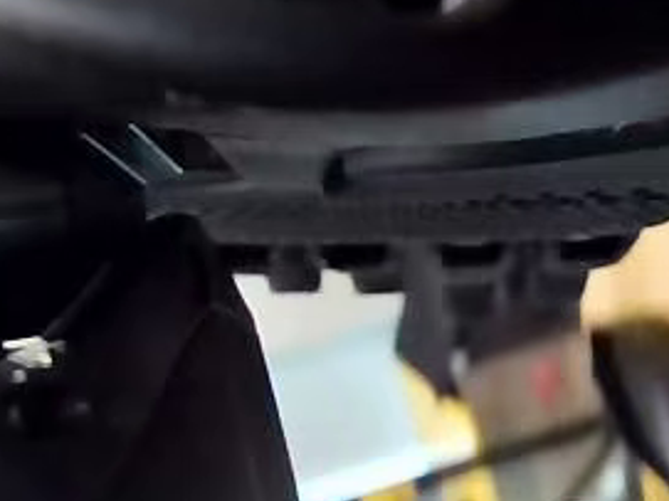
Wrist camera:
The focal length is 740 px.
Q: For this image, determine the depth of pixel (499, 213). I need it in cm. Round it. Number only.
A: 8
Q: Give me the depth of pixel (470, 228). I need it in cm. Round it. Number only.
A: 9
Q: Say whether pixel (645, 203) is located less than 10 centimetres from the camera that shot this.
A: Yes.
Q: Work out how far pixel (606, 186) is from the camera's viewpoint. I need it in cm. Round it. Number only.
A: 8
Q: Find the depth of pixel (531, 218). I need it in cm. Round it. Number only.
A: 8
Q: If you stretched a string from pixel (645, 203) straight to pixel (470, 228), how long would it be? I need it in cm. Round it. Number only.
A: 2
